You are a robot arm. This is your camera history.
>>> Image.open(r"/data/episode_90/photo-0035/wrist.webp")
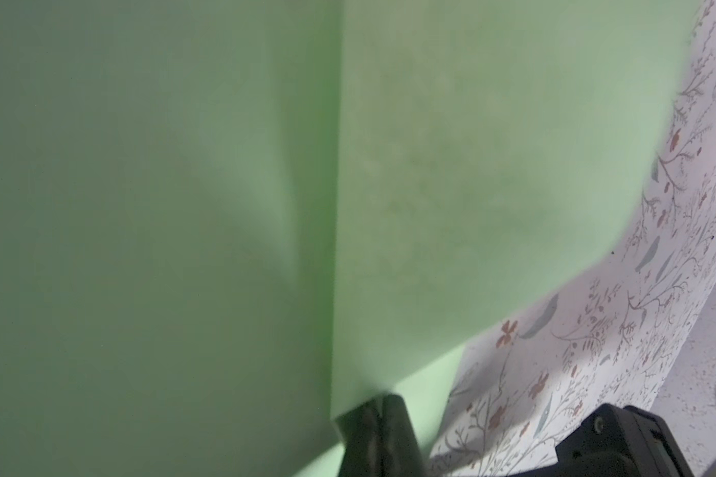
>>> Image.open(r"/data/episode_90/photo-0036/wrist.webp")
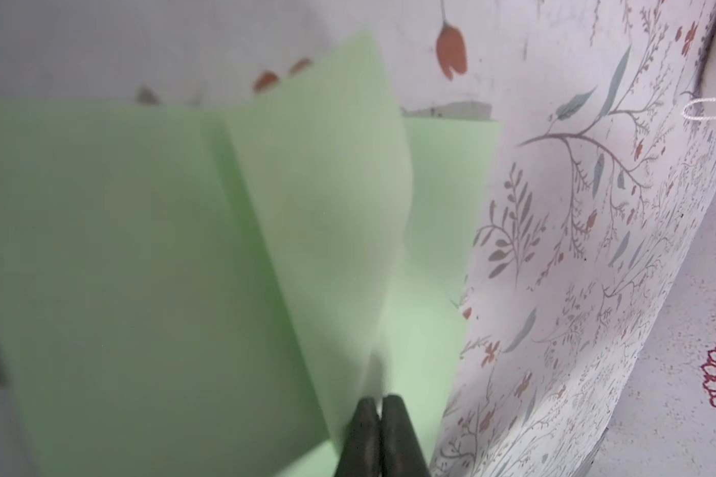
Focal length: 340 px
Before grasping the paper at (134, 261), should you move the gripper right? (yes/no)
No.
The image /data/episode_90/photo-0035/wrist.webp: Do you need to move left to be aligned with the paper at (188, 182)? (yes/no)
Yes.
